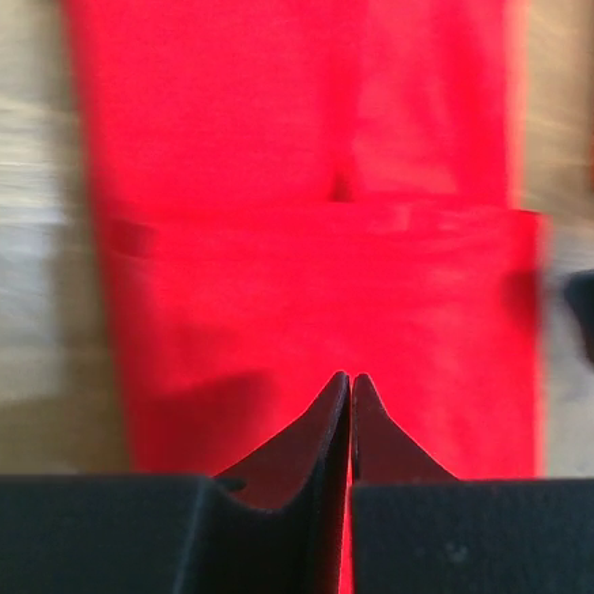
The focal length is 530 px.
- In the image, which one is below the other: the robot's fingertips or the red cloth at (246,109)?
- the robot's fingertips
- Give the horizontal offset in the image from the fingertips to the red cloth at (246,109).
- 3.1 cm left
